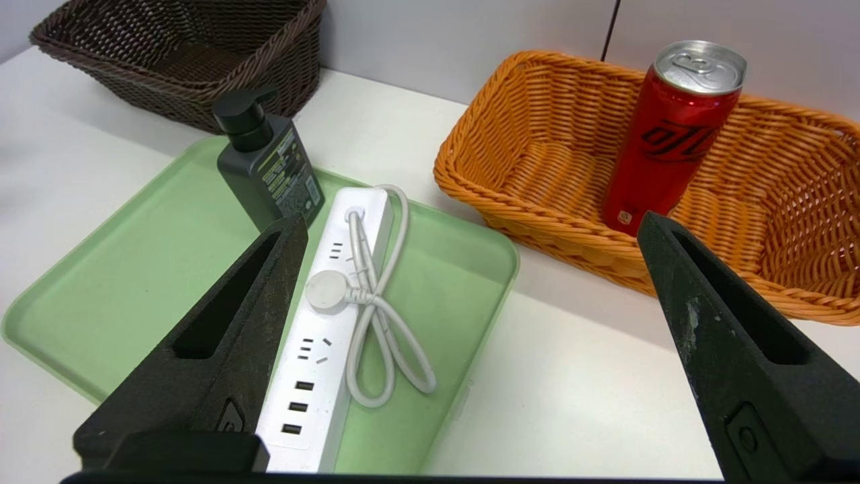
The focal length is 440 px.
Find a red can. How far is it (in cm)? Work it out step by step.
Pixel: (694, 78)
Edges: (630, 124), (707, 151)
Size in the image = √((707 - 630)² + (151 - 124)²) = 82 px
Actual size ≈ 5.2 cm
Depth = focal length · actual size / size in the image = 440 · 5.2 / 82 = 27.9 cm
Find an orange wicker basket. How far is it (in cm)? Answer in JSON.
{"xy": [768, 207], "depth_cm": 37.6}
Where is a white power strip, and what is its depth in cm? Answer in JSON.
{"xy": [303, 415], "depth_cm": 28.3}
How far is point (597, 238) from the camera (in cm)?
28.2
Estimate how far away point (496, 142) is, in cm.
40.0
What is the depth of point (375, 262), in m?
0.361
